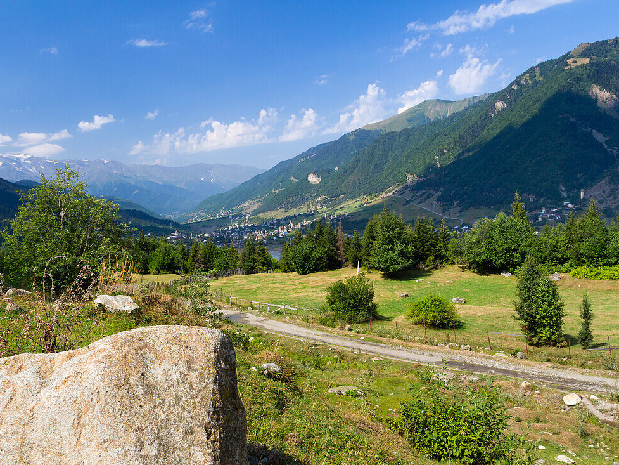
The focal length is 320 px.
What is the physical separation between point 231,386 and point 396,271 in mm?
54067

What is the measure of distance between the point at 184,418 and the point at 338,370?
14600 millimetres

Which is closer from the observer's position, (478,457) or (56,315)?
(56,315)

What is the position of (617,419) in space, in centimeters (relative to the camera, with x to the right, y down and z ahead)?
(1153, 701, 1252)

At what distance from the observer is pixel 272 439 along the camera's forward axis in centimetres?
584

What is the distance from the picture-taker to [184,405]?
2.78 meters

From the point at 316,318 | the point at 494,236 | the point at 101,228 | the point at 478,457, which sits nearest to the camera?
the point at 478,457

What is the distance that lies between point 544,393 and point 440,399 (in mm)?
9653

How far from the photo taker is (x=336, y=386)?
13127 mm

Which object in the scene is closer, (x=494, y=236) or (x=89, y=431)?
(x=89, y=431)

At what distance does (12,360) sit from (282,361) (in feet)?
34.9

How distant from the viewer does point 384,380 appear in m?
15.4

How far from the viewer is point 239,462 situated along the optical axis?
3.02 m

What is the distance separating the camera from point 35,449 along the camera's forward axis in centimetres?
258

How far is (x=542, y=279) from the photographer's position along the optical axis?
22.0m

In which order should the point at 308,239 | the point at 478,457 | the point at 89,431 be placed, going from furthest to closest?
the point at 308,239 > the point at 478,457 > the point at 89,431

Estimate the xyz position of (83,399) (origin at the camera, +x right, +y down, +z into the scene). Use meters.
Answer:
(-1.91, 1.41, 2.60)

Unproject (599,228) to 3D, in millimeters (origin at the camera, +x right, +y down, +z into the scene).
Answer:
(44545, -629, 51277)

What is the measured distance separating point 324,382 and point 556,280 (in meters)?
43.2

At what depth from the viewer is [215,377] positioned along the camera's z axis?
2997 mm

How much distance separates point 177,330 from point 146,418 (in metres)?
0.80

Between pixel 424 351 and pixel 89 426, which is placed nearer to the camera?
pixel 89 426

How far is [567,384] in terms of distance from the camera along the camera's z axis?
15837mm
